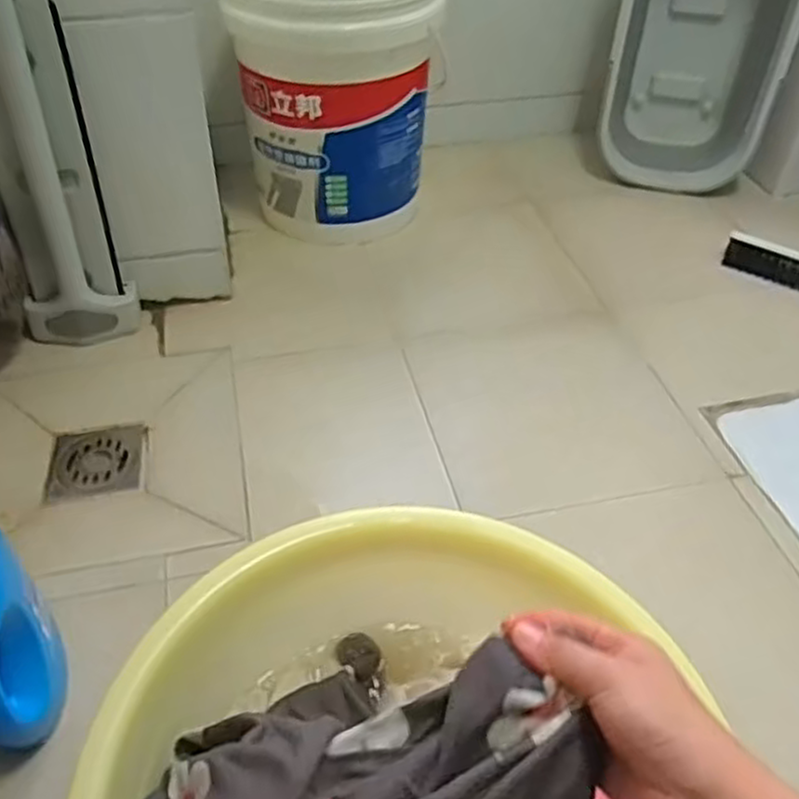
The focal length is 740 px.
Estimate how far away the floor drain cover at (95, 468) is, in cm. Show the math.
Endpoints: (47, 470), (143, 455)
Physical span ≈ 10.9 cm
Apparent span = √((143 - 47)² + (470 - 455)²) = 97 px
Distance from the camera = focal length · physical span / apparent span = 740 · 10.9 / 97 = 83.2 cm
